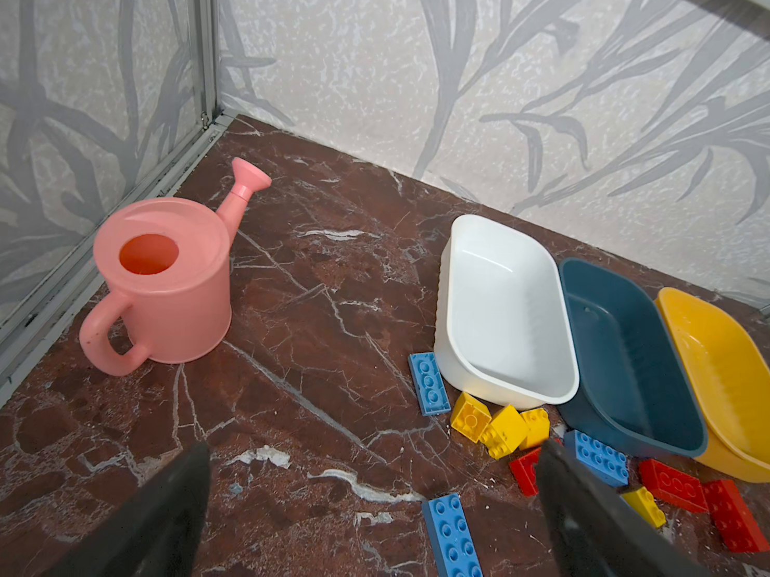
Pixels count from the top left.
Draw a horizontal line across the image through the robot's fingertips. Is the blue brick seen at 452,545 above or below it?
Below
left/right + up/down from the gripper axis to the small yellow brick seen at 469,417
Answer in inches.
Right 4.2in, down 8.8in
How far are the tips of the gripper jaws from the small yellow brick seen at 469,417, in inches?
Roughly 12.6in
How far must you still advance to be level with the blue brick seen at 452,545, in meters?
Roughly 0.104m
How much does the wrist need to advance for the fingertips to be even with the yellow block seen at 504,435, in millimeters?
Roughly 187mm
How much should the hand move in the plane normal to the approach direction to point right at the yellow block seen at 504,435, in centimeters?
Right 13.9cm, down 22.6cm
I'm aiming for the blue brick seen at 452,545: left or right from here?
Right
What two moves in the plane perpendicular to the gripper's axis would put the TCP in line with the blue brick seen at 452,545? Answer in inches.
Right 2.8in, down 10.0in
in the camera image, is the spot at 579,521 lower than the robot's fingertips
Yes
